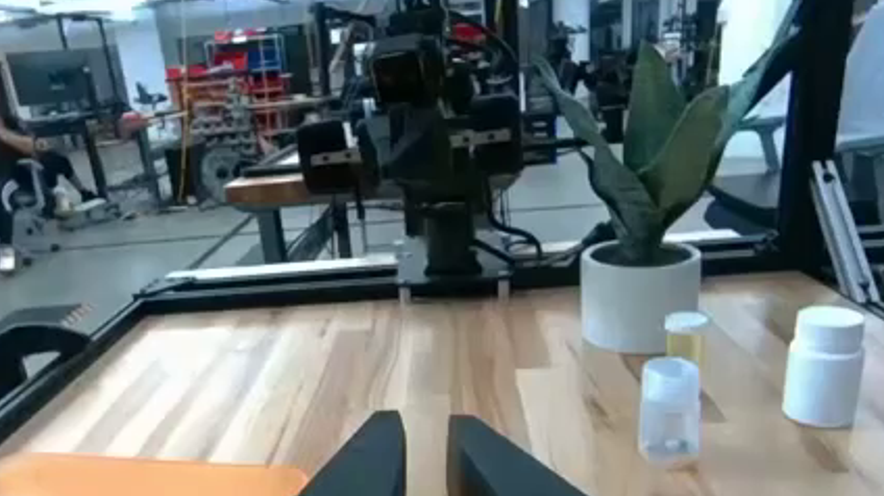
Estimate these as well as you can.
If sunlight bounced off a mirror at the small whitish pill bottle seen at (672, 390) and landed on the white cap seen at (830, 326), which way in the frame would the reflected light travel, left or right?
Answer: right
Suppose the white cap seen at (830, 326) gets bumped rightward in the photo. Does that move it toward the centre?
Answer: no
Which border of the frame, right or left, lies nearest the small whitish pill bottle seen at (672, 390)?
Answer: right
